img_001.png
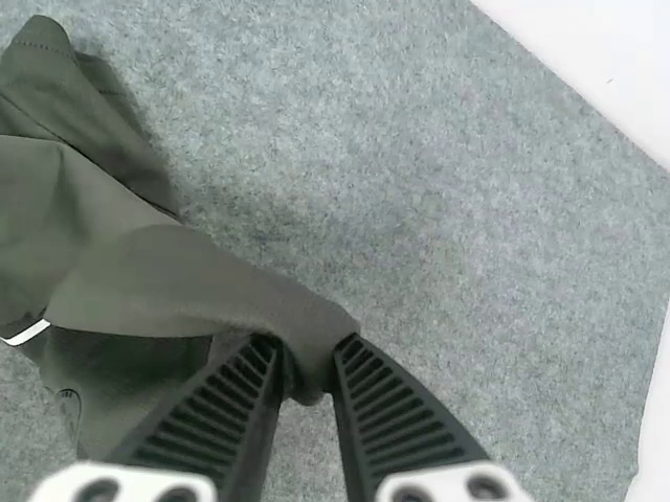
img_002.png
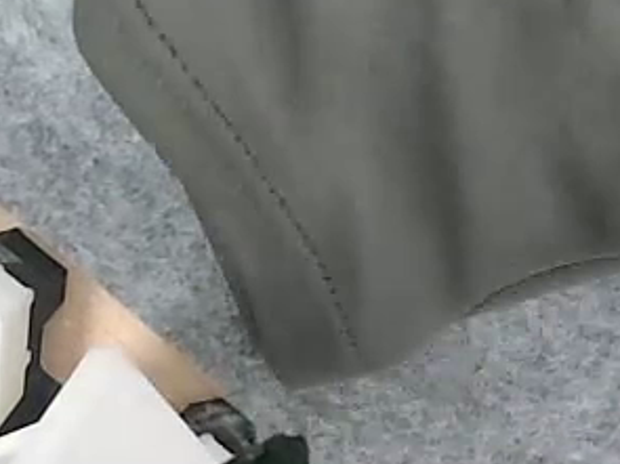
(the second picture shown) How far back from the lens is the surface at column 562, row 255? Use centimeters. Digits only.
17.6
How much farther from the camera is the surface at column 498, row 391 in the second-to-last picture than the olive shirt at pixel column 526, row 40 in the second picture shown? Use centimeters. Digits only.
22.7
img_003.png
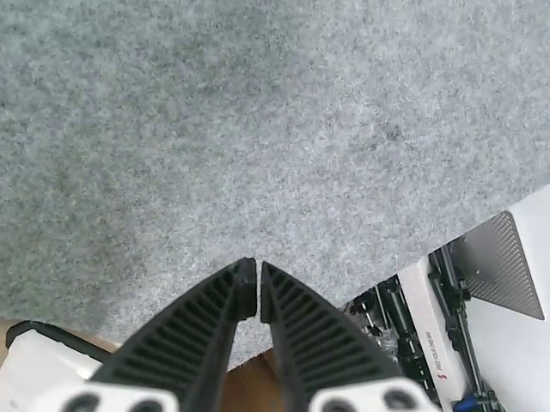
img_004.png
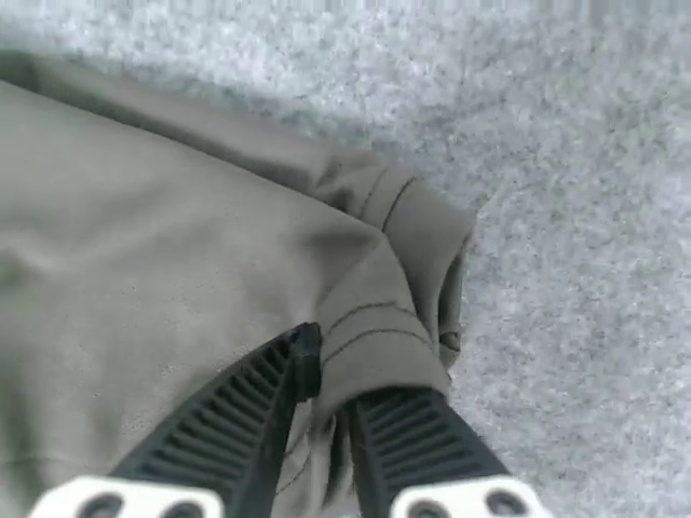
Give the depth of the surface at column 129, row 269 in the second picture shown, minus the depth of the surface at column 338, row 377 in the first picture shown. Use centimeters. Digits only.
8.2
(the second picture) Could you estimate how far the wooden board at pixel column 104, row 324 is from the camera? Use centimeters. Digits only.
20.2
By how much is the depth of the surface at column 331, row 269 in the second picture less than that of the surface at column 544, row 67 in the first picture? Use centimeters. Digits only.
25.3
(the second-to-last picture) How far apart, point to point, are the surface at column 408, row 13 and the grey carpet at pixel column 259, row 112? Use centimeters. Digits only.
13.5
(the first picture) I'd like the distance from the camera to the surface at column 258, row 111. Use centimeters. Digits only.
31.7
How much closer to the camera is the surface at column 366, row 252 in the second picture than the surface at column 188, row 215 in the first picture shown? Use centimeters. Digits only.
11.1
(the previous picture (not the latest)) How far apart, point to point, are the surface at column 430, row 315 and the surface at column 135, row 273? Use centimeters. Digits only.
103.9
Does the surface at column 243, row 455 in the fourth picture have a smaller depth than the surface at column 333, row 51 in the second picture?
yes
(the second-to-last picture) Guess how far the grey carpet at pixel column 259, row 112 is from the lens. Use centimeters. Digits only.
24.6
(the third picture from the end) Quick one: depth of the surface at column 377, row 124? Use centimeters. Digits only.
17.2
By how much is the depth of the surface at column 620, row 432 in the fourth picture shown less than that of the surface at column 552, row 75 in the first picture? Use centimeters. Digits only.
26.8
